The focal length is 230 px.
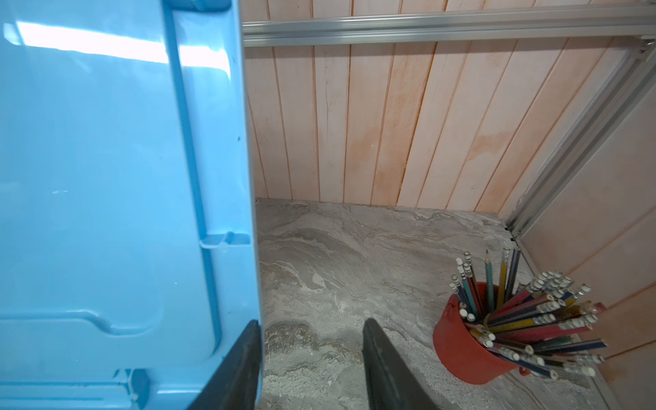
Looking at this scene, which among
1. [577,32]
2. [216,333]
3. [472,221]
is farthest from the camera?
[472,221]

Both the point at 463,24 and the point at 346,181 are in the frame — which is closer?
the point at 463,24

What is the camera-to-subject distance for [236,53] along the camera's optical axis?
0.076 metres

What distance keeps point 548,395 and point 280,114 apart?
621mm

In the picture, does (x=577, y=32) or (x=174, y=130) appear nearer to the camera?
(x=174, y=130)

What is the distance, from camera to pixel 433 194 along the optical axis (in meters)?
0.560

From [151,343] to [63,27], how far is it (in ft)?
0.413

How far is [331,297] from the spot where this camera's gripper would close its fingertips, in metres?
0.370

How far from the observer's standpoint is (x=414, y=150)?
0.498 meters

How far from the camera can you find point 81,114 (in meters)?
0.084

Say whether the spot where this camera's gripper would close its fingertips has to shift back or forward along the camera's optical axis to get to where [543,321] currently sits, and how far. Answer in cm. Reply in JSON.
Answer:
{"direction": "forward", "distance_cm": 14.4}

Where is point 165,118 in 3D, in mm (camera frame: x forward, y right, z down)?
(83, -53, -28)

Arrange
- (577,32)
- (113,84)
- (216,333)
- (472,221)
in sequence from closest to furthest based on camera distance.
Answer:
1. (113,84)
2. (216,333)
3. (577,32)
4. (472,221)

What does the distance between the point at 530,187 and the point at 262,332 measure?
65.2 cm

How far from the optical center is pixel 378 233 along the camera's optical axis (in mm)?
542

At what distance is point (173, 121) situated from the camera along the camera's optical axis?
83mm

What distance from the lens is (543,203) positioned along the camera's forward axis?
48.9 cm

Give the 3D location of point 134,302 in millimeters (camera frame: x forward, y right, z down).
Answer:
(109, -85, 46)

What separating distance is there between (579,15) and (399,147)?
0.280 m

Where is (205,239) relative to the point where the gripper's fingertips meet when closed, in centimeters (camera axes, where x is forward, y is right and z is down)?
(0.6, -4.5, -3.5)

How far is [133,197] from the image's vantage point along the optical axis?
0.093 metres

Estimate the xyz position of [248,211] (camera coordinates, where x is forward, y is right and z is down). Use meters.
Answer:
(0.096, -0.026, 0.004)

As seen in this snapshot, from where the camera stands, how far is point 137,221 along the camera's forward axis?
9.7cm

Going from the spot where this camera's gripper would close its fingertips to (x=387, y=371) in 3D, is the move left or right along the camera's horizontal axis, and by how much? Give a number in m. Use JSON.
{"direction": "right", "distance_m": 0.023}

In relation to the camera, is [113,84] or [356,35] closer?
[113,84]

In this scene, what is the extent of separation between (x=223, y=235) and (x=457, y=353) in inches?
14.83

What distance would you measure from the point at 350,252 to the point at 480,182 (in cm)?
33.4
